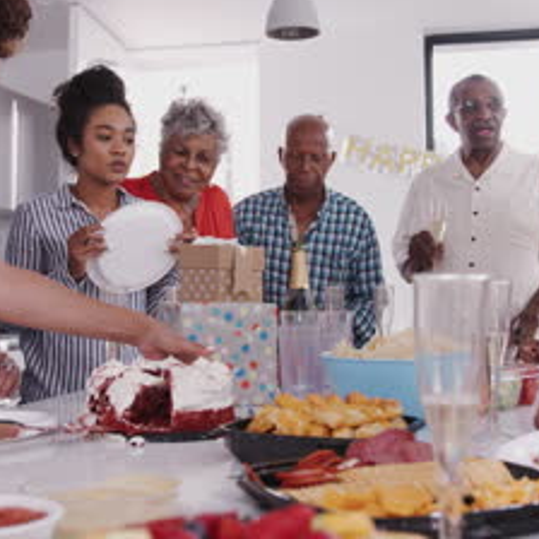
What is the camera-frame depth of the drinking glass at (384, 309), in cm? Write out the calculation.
Edge pixels: (386, 283), (384, 336)
Actual span parallel to the image plane ≈ 12.6 cm
Span in pixels = sqrt((386 - 384)^2 + (336 - 283)^2) = 53 px
Focal length ≈ 880 px
Distance from the camera = focal length * actual span / span in pixels = 880 * 12.6 / 53 = 209.2 cm
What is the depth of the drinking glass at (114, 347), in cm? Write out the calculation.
Edge pixels: (119, 292), (121, 361)
Actual span parallel to the image plane ≈ 15.3 cm
Span in pixels = sqrt((121 - 119)^2 + (361 - 292)^2) = 69 px
Distance from the camera = focal length * actual span / span in pixels = 880 * 15.3 / 69 = 195.1 cm
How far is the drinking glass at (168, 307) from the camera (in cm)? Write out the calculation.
Edge pixels: (167, 286), (171, 329)
Actual span parallel to the image plane ≈ 9.0 cm
Span in pixels = sqrt((171 - 167)^2 + (329 - 286)^2) = 43 px
Distance from the camera = focal length * actual span / span in pixels = 880 * 9.0 / 43 = 184.2 cm
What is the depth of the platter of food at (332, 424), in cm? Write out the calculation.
Edge pixels: (227, 438), (403, 408)
Actual span parallel to the image plane ≈ 25.0 cm
Span in pixels = sqrt((403 - 227)^2 + (438 - 408)^2) = 179 px
Distance from the camera = focal length * actual span / span in pixels = 880 * 25.0 / 179 = 122.9 cm
